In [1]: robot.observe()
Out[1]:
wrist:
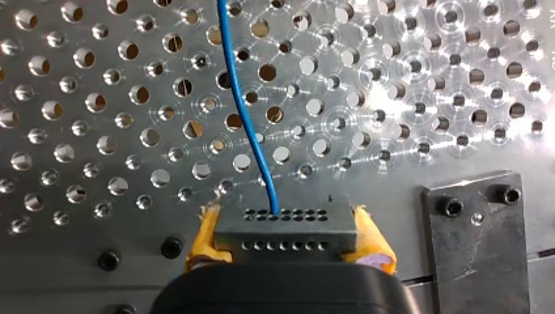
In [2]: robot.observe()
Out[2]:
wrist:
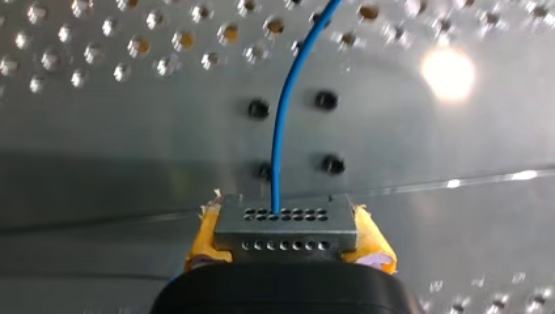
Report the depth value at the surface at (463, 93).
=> Approx. 6.9 in
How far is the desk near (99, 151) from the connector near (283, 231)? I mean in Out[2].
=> Approx. 4.4 in
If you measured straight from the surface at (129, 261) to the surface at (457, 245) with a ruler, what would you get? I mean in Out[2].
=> Approx. 6.4 in
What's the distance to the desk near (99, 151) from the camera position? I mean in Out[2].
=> Approx. 7.3 in
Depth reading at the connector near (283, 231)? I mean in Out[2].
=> Approx. 4.7 in
